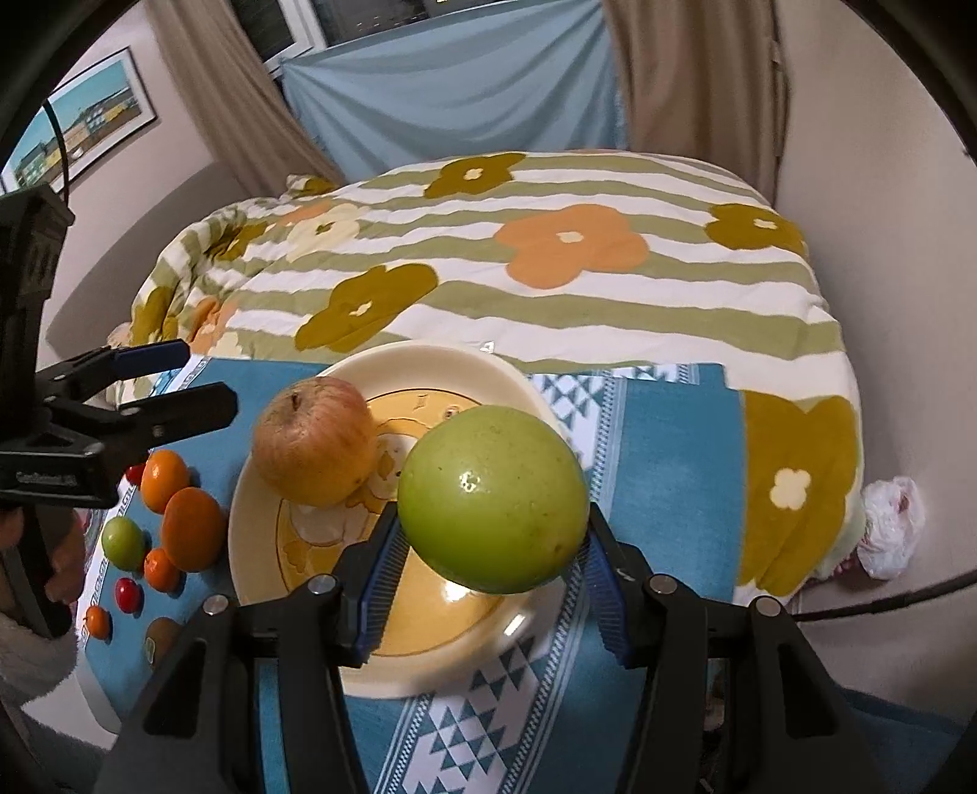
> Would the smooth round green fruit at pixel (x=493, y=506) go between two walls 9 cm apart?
Yep.
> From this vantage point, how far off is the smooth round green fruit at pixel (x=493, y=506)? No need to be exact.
Around 9 cm.
